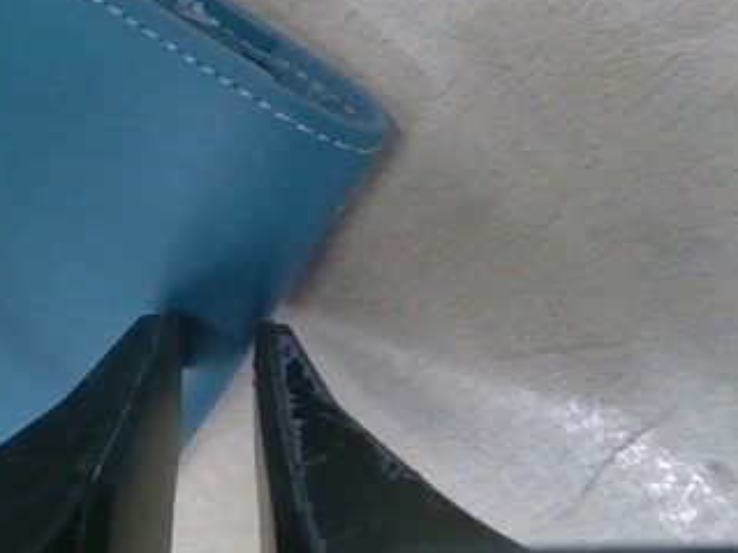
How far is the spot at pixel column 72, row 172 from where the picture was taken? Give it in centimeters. 14.0
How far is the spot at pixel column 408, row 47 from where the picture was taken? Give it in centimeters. 13.8
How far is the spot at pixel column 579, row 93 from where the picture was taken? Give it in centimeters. 13.4
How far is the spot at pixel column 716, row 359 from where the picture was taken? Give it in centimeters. 14.2
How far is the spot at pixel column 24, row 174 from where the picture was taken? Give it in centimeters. 14.2
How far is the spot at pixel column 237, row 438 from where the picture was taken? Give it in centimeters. 17.4
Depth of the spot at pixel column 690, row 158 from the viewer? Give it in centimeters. 13.3
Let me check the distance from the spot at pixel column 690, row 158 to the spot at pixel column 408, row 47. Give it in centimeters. 4.0
